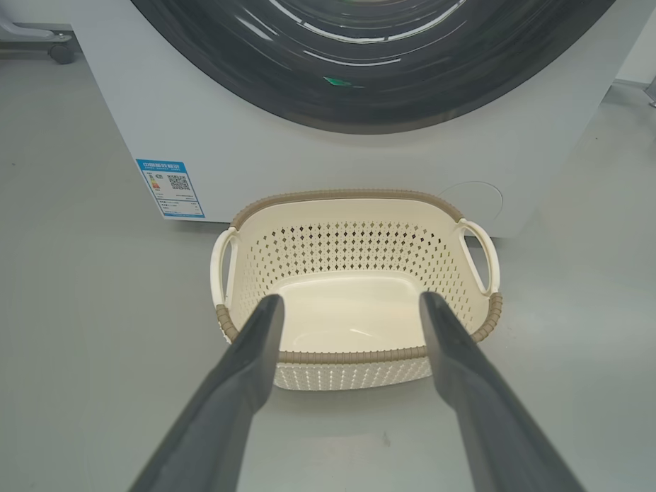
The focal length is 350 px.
<question>In the actual world, the washing machine door @ (375, 100) is how far from the small blue label @ (170, 187)? Answer in centimeters. Roughly is fine. Say it as you would aloud.</question>
<answer>thirty-two centimetres</answer>
<question>how far away is the washing machine door @ (375, 100) from the camera in this shot
Answer in centimeters. Roughly is fine. Say it as you would aloud.</question>
<answer>thirty-five centimetres</answer>
<question>how far away is the grey floor @ (34, 335) from the cream basket @ (352, 246)
Answer in centimeters. Roughly is fine. Say it as you would aloud.</question>
<answer>forty-four centimetres</answer>
<question>How far do you reckon the spot at pixel (609, 393) is from the spot at pixel (588, 184)? Answer in centimeters. Roughly is fine. Say it as you would aloud.</question>
<answer>fifty centimetres</answer>
<question>Estimate the true distance between the white washing machine @ (290, 158) and the spot at pixel (636, 14). Answer in centimeters. Roughly is fine. Say it as you would aloud.</question>
<answer>thirty-eight centimetres</answer>
<question>How far is the spot at pixel (609, 393) from where the picture was taken? Answer in centimeters. Roughly is fine. Say it as you would aloud.</question>
<answer>forty-two centimetres</answer>
